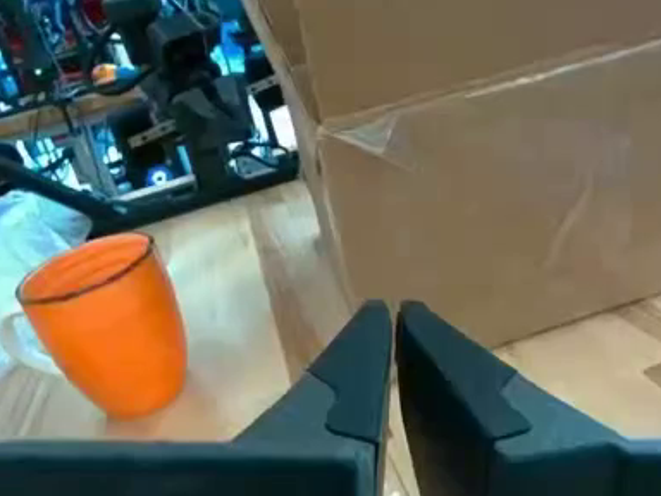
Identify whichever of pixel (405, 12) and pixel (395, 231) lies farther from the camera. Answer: pixel (395, 231)
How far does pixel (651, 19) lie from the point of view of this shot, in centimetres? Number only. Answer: 25.6
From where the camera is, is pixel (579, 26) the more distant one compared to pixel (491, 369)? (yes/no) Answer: Yes.
